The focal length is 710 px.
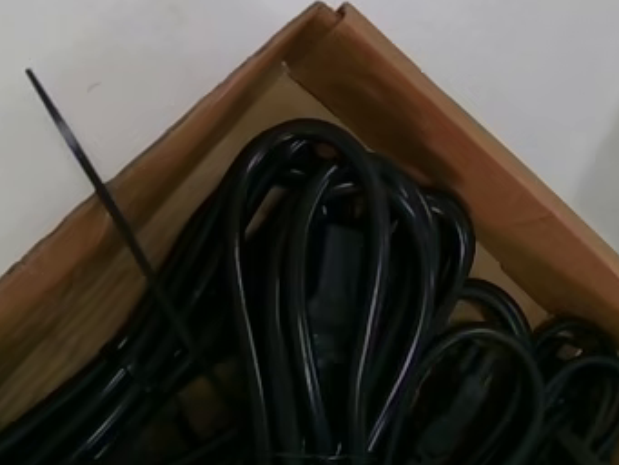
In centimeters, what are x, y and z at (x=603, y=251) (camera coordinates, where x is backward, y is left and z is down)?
(-24.6, -10.1, 0.6)

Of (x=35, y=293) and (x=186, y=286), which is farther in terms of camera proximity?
(x=186, y=286)

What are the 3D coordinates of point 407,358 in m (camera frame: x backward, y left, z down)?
(-0.220, -0.030, 0.038)

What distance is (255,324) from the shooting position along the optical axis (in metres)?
0.213

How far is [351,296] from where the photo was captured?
22.0 cm

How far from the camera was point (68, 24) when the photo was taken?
24.2 cm

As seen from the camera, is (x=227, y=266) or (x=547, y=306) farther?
(x=547, y=306)

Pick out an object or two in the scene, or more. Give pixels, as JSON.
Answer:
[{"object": "cables", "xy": [324, 271]}]

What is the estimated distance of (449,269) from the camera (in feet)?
0.824

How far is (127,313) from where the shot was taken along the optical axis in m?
0.238

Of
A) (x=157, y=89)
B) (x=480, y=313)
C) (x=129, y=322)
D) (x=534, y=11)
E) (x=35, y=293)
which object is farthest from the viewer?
(x=534, y=11)

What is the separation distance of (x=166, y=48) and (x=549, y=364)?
0.613ft

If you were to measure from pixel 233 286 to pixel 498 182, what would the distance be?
0.098 m

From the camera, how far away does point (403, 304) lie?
0.735 ft

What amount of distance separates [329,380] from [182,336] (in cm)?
4.6

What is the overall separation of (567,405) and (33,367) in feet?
0.614

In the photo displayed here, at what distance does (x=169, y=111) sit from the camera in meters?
0.253

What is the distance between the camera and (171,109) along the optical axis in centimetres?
25.3
